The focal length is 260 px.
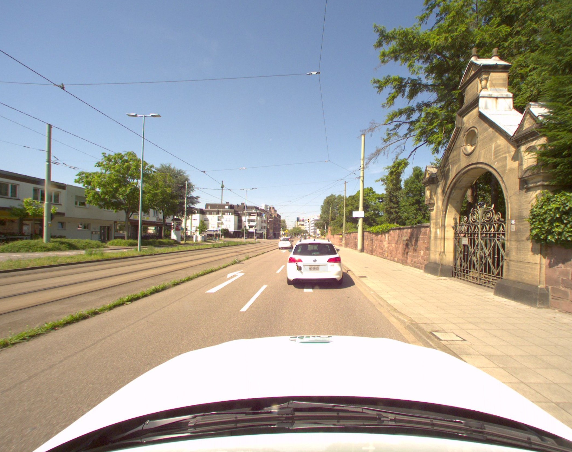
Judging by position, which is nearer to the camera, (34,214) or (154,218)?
(34,214)

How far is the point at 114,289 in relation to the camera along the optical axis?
7785 millimetres

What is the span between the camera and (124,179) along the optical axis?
33.3 metres

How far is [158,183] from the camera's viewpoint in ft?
133

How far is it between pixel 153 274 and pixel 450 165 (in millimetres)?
11754

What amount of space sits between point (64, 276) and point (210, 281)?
5.27 m

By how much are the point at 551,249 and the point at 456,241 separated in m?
3.92

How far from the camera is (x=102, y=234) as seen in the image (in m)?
41.8

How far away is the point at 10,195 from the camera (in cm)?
2775

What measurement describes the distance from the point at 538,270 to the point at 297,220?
59495 mm

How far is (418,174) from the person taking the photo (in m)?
10.7

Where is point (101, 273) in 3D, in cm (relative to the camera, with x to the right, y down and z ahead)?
(-711, 183, 1078)

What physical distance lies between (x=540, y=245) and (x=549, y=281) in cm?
75

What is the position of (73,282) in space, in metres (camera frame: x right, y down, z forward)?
(-6.68, 1.79, 8.87)

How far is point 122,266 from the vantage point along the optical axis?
42.5ft

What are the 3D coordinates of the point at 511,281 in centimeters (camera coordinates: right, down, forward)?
(523, 127, 563)

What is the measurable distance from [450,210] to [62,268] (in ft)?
53.2

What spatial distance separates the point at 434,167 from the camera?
9.68 metres

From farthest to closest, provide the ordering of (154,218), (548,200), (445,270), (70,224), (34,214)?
(154,218)
(70,224)
(34,214)
(445,270)
(548,200)

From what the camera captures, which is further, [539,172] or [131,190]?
[131,190]

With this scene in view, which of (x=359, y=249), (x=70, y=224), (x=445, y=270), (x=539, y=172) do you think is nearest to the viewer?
(x=539, y=172)

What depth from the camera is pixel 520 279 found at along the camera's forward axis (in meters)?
5.52

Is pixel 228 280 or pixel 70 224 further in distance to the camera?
pixel 70 224
